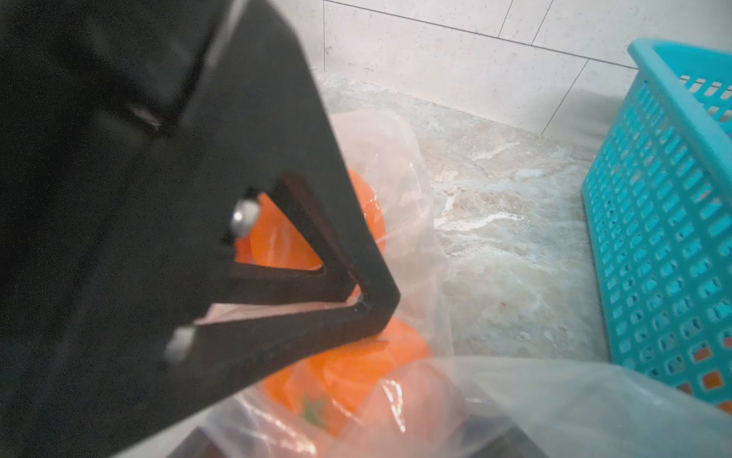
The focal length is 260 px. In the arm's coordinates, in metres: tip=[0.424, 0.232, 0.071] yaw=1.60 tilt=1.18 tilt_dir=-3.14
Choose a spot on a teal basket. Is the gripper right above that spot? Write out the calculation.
Teal basket: pixel (657, 189)
Where the gripper would land: (353, 413)
Offset right in the image ≈ 0.185 m
Offset up in the image ≈ 0.102 m
Image right, in the arm's axes = (cos(yaw), sin(yaw)) = (cos(1.60), sin(1.60)) = (-0.029, 1.000)
Image up, in the arm's axes = (-sin(yaw), cos(yaw)) = (-1.000, -0.029)
Move = offset right · image right + offset up · image up = 0.185 · (-0.029, 1.000) + 0.102 · (-1.000, -0.029) = (-0.107, 0.182) m
Goal = tip + move = (0.424, 0.232) + (-0.107, 0.182) = (0.317, 0.414) m
Distance to move = √((-0.107)² + 0.182²) = 0.211 m
Lined up (within 0.02 m)? 0.211 ≥ 0.02, so no
